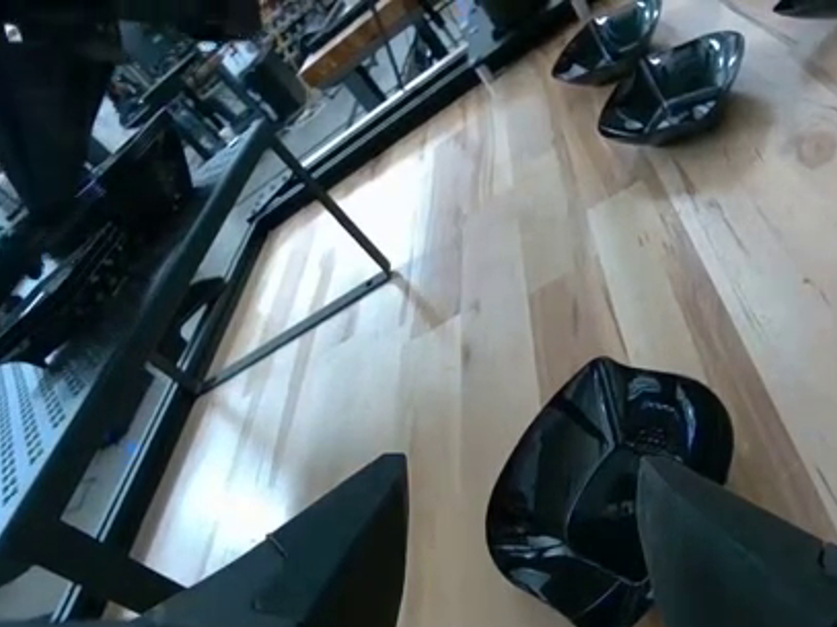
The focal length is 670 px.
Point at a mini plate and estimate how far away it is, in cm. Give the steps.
Pixel: (605, 496)
Edge pixels: (538, 598), (673, 375)
Apparent size = sqrt((673 - 538)^2 + (598 - 375)^2) = 261 px
Actual size: about 8.8 cm
Depth = focal length * actual size / apparent size = 670 * 8.8 / 261 = 22.6 cm
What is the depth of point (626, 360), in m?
0.287
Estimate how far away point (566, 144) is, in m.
0.463
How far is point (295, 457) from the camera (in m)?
0.405
